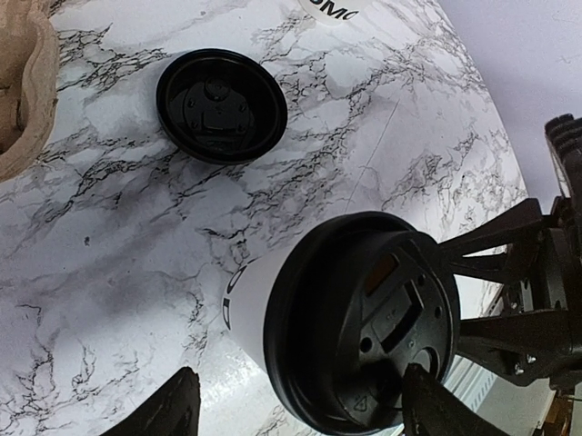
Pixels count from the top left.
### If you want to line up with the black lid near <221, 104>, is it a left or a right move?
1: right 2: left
2: left

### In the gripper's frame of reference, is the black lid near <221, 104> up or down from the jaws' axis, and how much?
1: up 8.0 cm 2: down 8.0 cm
1: up 8.0 cm

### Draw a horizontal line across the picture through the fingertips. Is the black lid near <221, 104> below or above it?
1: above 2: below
1: above

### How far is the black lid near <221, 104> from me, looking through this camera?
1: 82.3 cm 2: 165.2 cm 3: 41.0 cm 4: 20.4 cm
4: 20.4 cm

